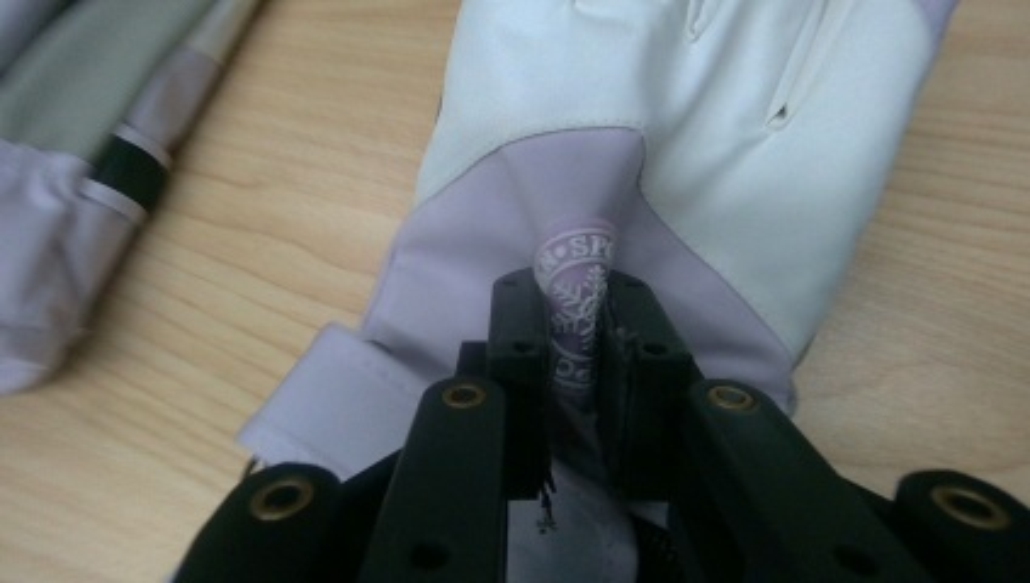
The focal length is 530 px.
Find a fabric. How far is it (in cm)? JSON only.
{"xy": [666, 137], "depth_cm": 10.3}
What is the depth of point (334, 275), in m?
0.15
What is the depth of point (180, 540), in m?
0.13
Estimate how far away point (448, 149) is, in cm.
11.6
